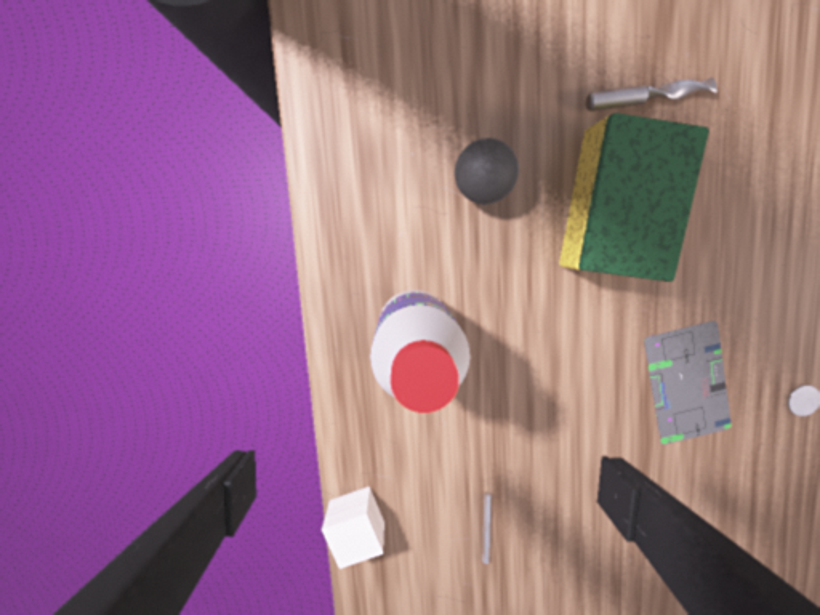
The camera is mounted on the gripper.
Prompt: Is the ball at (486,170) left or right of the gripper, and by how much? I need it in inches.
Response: Around 1.6 inches right.

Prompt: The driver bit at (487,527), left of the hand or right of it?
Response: Going by the photo, right.

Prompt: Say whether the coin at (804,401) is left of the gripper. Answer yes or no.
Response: no

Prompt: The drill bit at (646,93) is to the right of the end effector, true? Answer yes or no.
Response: yes

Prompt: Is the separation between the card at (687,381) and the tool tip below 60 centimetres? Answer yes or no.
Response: yes

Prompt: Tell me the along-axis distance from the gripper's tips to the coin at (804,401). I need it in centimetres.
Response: 16.8 centimetres in the pointing direction.

